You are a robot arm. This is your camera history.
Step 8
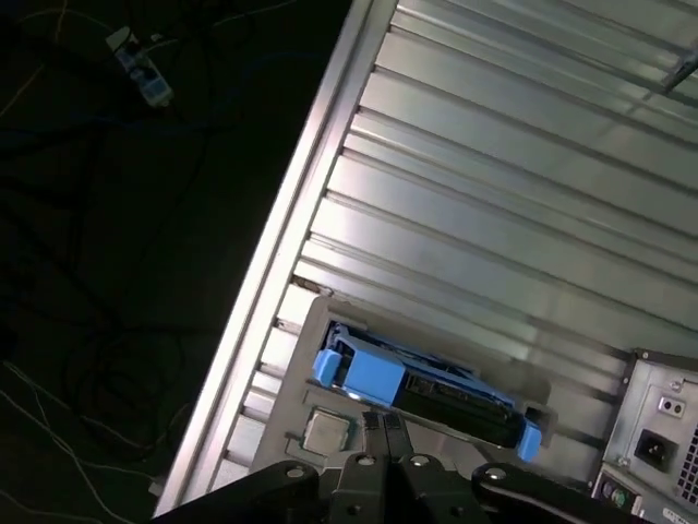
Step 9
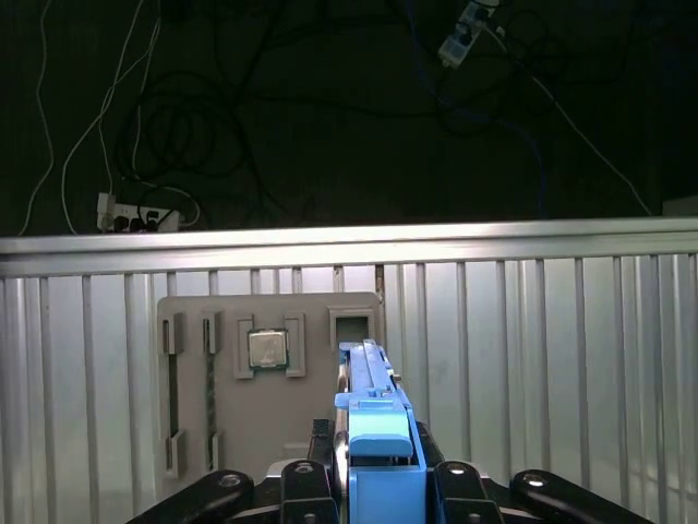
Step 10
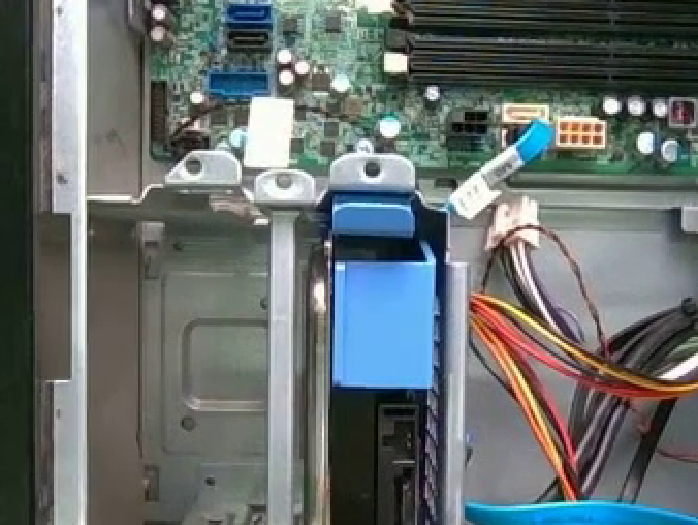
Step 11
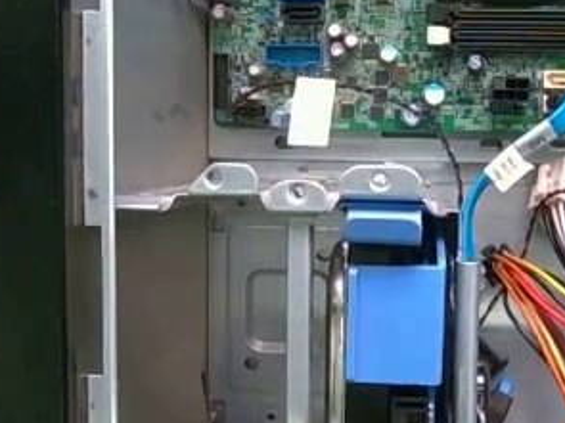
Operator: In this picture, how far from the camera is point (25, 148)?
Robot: about 15.9 centimetres
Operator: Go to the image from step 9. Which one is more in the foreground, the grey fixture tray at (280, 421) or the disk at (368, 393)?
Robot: the disk
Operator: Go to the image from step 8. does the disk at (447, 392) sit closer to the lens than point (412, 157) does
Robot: yes
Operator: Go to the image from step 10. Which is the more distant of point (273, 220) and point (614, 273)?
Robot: point (614, 273)
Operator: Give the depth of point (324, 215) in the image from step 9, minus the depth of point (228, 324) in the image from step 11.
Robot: 89.7 centimetres
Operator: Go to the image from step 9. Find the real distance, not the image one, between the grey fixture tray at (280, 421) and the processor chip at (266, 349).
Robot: about 7.0 centimetres
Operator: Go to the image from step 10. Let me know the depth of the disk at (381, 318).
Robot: about 16.9 centimetres
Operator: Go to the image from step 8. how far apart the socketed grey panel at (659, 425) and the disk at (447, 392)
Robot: about 23.8 centimetres
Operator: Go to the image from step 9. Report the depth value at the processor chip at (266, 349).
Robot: about 39.1 centimetres
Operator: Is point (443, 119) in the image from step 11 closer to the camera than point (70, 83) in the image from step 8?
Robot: yes
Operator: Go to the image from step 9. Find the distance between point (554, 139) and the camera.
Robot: about 126.2 centimetres
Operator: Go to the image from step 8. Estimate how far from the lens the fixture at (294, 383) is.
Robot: about 36.0 centimetres
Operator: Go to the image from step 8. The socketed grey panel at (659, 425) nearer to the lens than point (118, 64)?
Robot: yes
